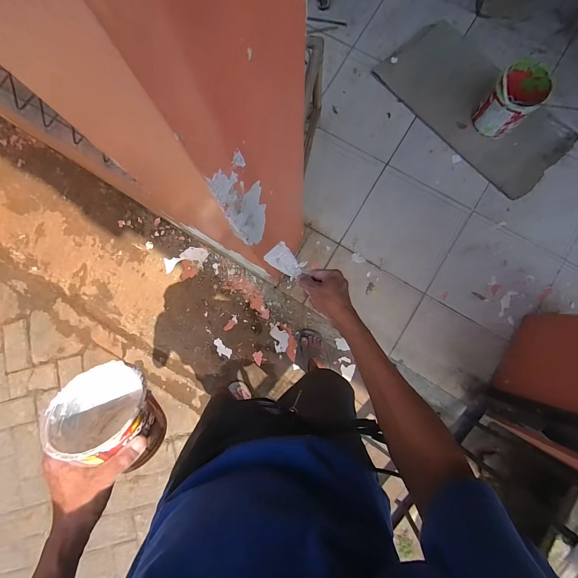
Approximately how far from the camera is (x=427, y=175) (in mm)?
1295

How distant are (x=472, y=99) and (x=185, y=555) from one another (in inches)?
68.97

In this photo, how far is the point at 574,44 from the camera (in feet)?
4.428

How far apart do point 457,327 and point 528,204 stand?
0.630 metres

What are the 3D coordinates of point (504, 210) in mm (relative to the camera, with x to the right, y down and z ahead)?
(934, -339, 1268)

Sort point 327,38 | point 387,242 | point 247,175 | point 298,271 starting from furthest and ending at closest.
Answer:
point 327,38 > point 387,242 > point 298,271 > point 247,175

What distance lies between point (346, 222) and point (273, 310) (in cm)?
50.0

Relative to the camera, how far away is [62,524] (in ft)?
0.972

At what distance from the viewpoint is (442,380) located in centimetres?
117.9

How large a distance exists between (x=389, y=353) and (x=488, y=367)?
40.3 cm

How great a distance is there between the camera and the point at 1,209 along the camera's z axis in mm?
1453

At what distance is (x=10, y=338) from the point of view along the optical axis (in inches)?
52.16

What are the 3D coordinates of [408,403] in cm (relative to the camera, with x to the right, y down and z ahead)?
(14.3, 13.7, 35.0)

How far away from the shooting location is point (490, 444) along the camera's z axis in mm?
1280

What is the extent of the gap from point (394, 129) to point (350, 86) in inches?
11.53

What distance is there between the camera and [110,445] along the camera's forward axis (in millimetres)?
297

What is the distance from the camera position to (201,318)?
1.307 metres

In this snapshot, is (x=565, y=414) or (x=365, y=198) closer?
(x=565, y=414)

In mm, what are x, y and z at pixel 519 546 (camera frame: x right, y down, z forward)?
(174, 195, 222)

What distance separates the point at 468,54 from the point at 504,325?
3.849 ft

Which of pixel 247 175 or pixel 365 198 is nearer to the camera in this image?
pixel 247 175

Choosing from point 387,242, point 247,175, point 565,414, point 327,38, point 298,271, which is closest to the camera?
point 247,175
